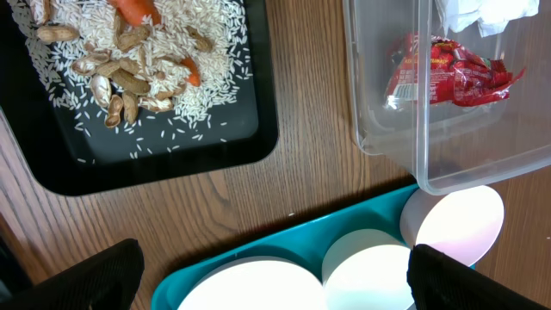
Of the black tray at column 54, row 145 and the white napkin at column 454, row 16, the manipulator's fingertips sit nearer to the black tray.
